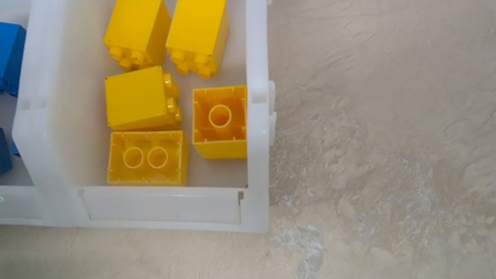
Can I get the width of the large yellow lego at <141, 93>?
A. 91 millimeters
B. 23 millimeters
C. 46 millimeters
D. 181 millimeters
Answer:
C
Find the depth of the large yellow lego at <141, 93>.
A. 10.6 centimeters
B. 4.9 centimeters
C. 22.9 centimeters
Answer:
C
